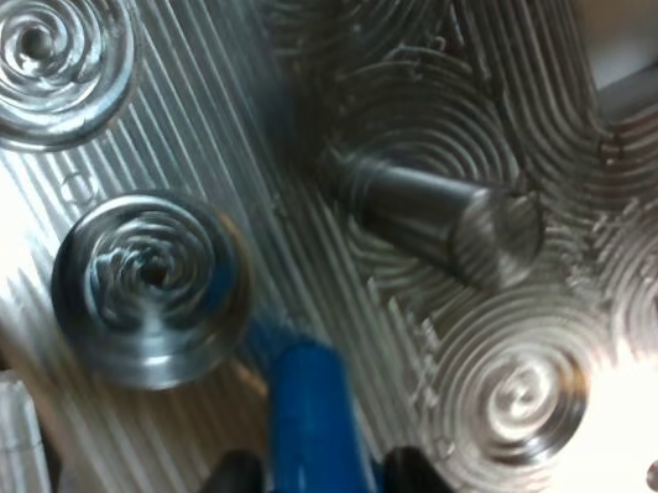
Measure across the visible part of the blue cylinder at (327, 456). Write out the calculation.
Actual size ≈ 1.5 cm
Opposite edges: (270, 456), (369, 456)
Size in pixels = 369 - 270 = 99 px
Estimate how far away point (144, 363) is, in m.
0.158
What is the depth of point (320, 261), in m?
0.160
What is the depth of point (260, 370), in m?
0.163
